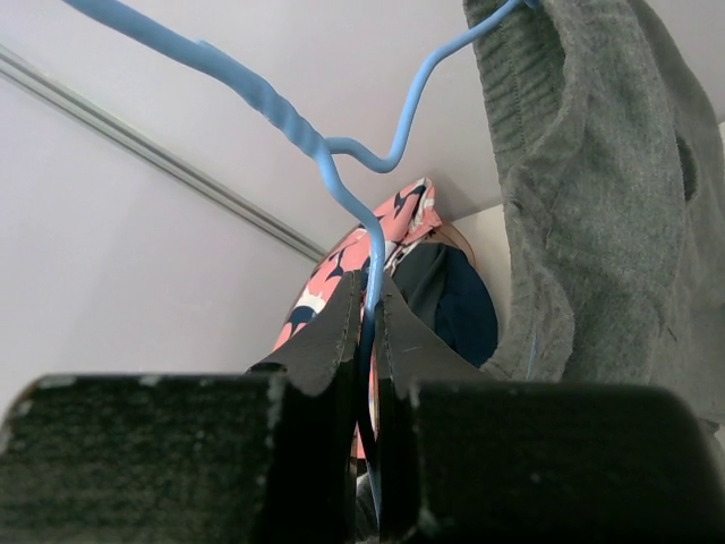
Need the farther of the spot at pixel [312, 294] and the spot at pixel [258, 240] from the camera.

spot at pixel [258, 240]

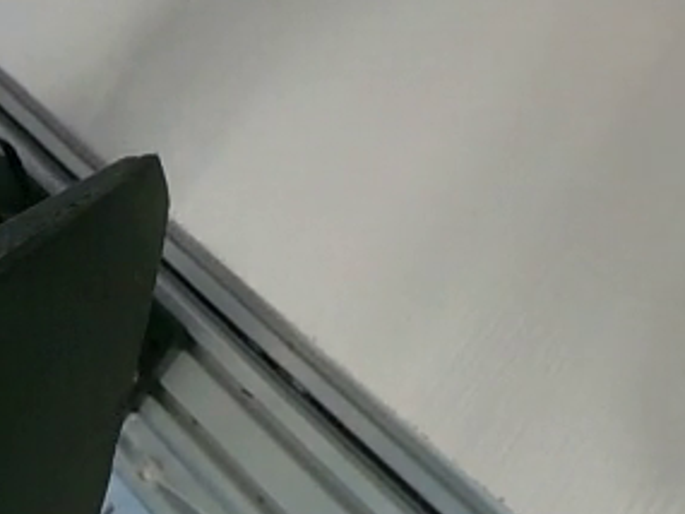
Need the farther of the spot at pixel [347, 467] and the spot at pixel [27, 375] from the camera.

spot at pixel [347, 467]

